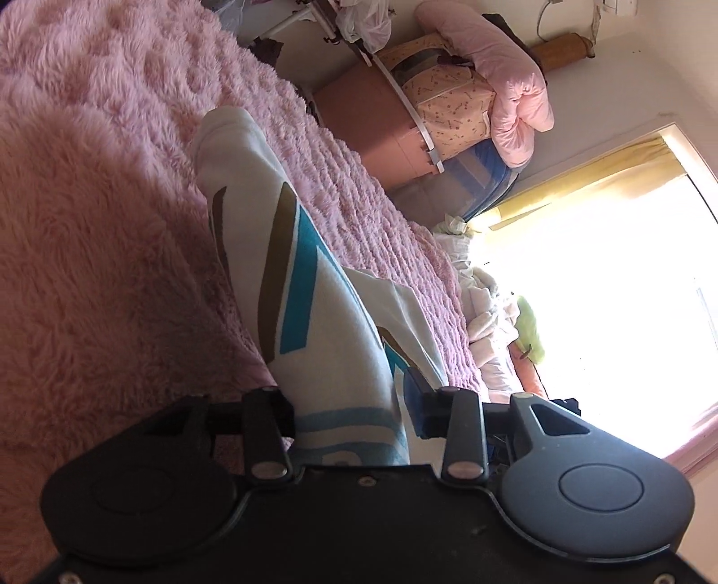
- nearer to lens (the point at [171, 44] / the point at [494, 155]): point at [171, 44]
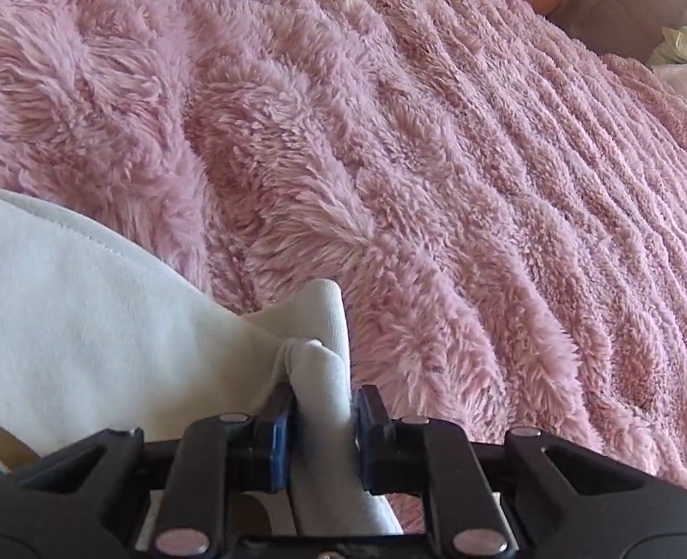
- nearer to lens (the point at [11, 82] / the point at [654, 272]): point at [11, 82]
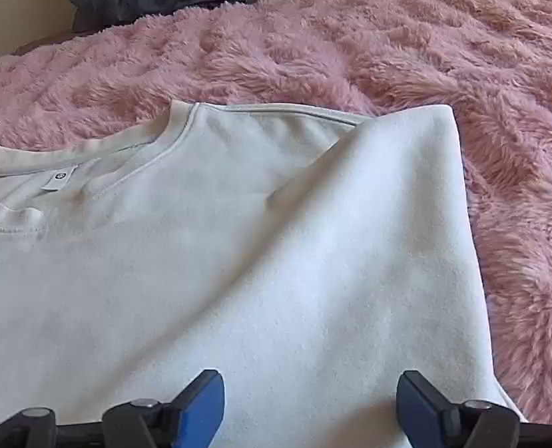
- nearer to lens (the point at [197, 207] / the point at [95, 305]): point at [95, 305]
